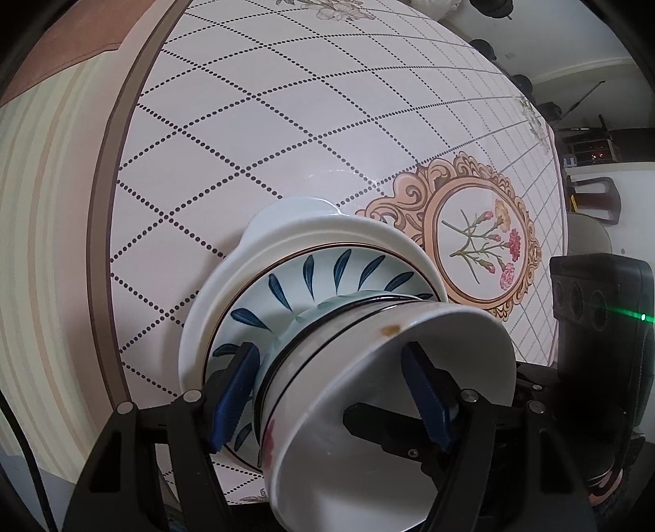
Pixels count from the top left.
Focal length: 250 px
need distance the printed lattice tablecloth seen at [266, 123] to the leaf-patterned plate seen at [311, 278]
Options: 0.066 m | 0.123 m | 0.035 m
0.123 m
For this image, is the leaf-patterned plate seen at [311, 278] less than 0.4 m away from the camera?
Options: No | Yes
Yes
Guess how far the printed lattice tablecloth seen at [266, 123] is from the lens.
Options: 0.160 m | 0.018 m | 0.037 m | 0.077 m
0.160 m
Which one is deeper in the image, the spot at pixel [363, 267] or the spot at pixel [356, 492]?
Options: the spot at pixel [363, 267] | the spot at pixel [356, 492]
the spot at pixel [363, 267]
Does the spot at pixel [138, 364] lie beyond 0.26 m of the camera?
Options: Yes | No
No
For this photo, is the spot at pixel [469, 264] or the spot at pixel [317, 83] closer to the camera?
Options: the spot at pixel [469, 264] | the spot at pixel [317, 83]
the spot at pixel [317, 83]
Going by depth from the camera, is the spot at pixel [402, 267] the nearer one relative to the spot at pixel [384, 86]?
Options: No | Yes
Yes
